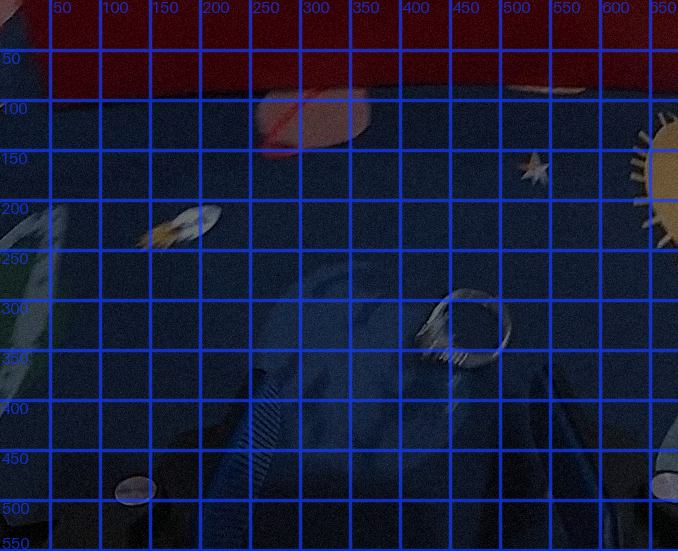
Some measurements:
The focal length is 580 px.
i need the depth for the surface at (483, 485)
0.123 m
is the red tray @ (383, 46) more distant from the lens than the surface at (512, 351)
Yep
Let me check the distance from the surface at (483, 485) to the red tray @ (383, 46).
0.125 m
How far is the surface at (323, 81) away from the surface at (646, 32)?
0.110 m
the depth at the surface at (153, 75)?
0.163 m
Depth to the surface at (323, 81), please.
0.174 m
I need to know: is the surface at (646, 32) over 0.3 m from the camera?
Nope
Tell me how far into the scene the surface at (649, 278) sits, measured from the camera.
0.150 m
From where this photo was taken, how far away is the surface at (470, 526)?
0.118 m
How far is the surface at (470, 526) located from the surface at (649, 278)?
0.088 m
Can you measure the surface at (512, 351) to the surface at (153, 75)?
0.131 m
